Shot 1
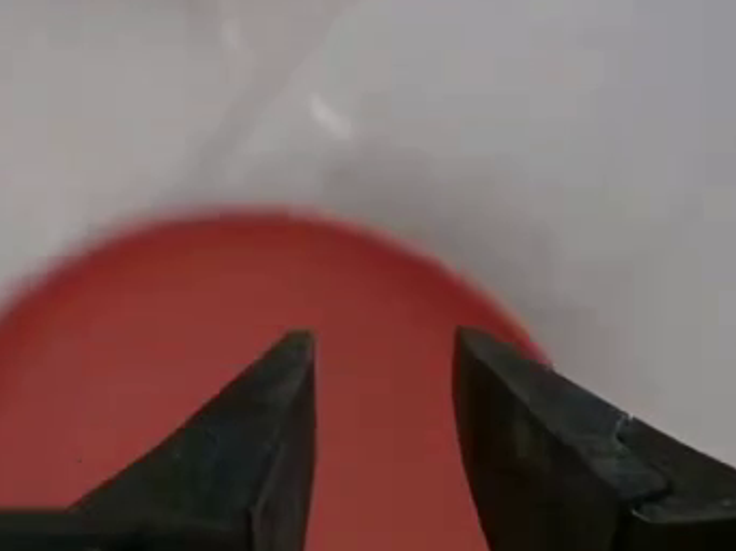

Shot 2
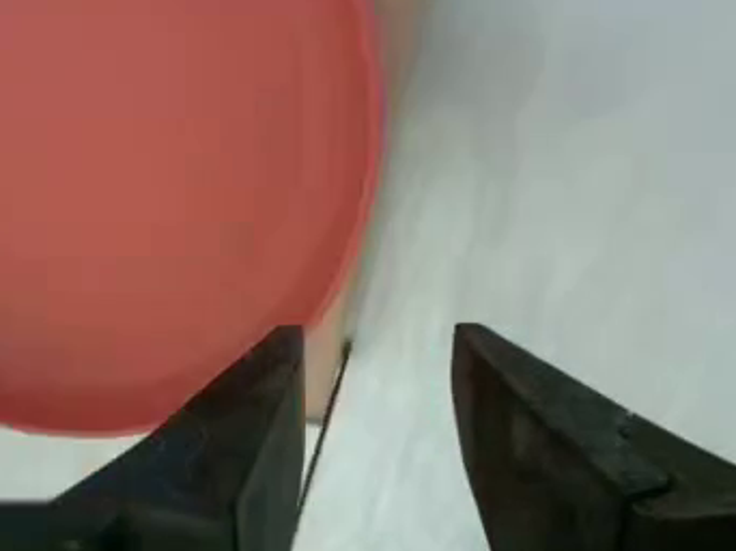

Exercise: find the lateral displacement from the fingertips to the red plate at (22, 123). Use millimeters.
It comes to 105 mm left.
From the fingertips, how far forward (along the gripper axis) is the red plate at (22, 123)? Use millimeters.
115 mm more.
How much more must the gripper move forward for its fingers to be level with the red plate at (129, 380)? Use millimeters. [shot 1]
About 99 mm, forward only.
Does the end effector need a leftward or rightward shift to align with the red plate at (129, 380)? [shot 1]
My answer: left.
